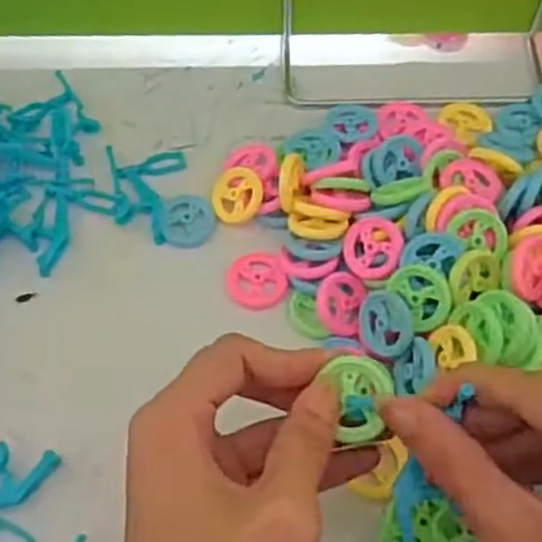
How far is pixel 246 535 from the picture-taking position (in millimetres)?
241

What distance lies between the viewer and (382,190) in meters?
0.403

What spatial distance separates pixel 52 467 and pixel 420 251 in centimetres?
19.0

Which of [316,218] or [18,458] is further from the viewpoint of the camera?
[316,218]

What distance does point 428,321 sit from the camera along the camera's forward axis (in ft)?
1.177

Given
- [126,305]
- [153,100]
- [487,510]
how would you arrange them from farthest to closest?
[153,100] > [126,305] > [487,510]

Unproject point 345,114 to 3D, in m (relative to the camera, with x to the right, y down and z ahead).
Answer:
(0.042, -0.088, 0.442)

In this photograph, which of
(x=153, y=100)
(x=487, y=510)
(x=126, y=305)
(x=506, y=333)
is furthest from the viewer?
(x=153, y=100)

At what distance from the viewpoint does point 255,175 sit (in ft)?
1.351

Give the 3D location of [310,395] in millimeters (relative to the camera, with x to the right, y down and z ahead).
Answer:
(14, 43, 288)

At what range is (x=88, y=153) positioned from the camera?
43.2 centimetres

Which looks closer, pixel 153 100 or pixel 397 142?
pixel 397 142

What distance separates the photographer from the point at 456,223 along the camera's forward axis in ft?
1.219

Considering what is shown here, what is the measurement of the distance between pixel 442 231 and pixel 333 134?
0.092 metres

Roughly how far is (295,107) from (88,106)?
0.120 metres

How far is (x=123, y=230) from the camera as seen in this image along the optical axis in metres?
0.409

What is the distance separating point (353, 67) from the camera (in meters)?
0.468

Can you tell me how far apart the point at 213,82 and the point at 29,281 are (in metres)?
0.163

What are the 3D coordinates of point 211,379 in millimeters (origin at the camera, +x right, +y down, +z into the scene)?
(-21, 37, 277)

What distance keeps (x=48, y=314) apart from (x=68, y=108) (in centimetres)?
12.5

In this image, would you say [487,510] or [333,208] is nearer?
[487,510]

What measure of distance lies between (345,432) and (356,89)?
24.4cm

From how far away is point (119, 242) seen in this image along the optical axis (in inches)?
15.99
